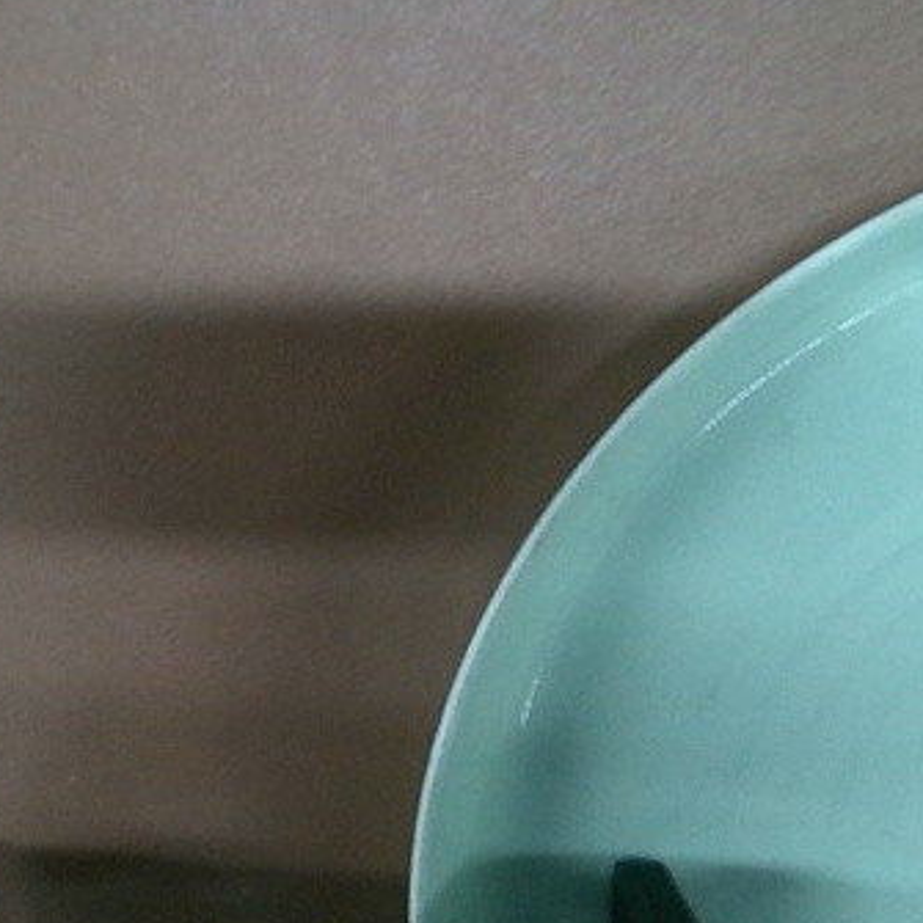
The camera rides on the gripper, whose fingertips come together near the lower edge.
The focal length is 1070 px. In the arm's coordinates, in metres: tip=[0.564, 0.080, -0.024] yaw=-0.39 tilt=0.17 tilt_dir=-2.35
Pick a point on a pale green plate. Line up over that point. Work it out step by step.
Pale green plate: pixel (861, 637)
Going straight down, the gripper lands at: (297, 886)
Offset right in the picture ≈ 0.073 m
Offset up in the picture ≈ 0.049 m
Picture right, in the arm's axes = (cos(yaw), sin(yaw)) = (cos(-0.39), sin(-0.39)) = (0.925, -0.380)
Picture up, in the arm's axes = (-sin(yaw), cos(yaw)) = (0.380, 0.925)
Move = offset right × picture right + offset up × picture up = 0.073 × (0.925, -0.380) + 0.049 × (0.380, 0.925) = (0.086, 0.018) m
Target = tip + move = (0.564, 0.080) + (0.086, 0.018) = (0.650, 0.098) m
Length of the move = √(0.086² + 0.018²) = 0.088 m
Lined up before moving (within 0.02 m)? 0.088 ≥ 0.02, so no
